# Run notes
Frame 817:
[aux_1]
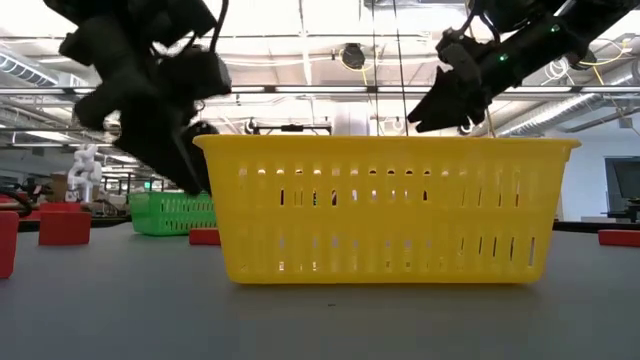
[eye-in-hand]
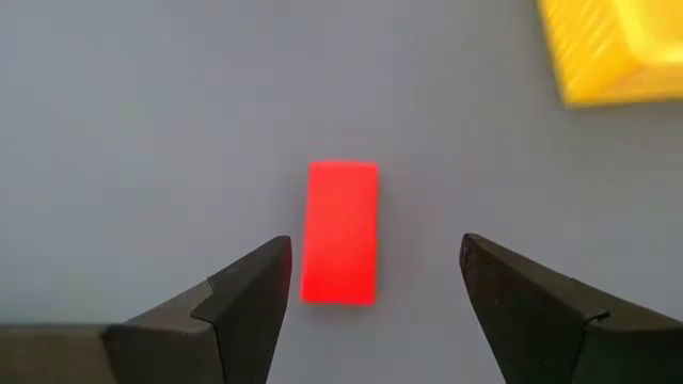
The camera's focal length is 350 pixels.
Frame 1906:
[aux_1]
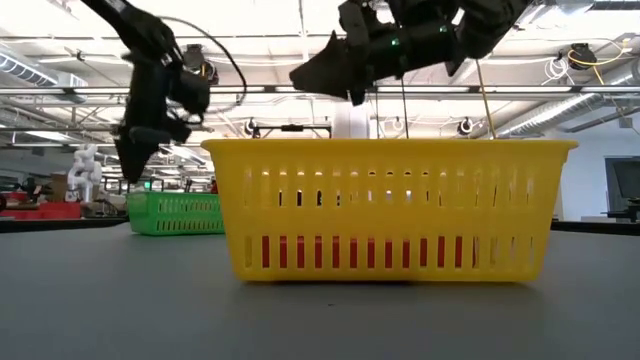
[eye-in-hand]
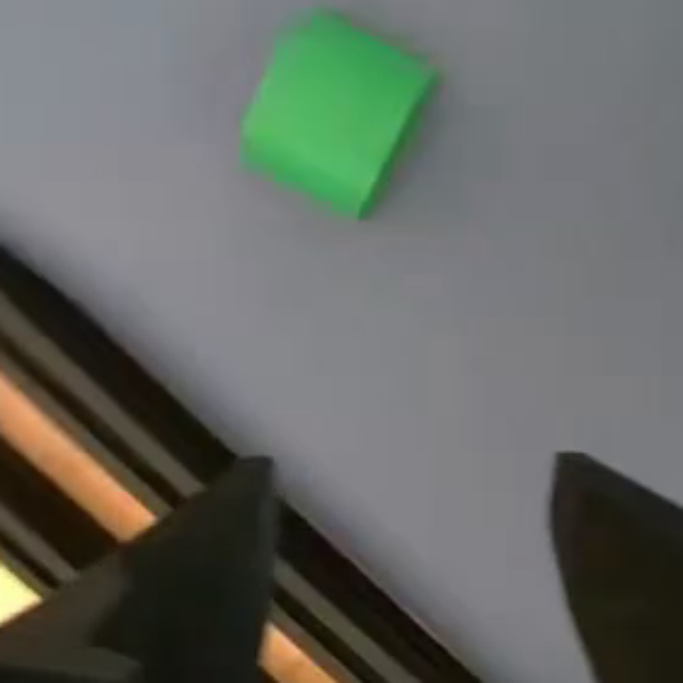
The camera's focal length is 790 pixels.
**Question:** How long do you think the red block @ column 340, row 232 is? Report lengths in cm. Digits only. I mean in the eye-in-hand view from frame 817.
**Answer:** 6.3

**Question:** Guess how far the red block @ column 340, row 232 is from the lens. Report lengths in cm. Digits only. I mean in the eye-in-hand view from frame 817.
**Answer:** 15.3

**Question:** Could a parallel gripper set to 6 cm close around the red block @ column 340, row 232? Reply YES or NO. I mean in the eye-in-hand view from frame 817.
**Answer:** YES

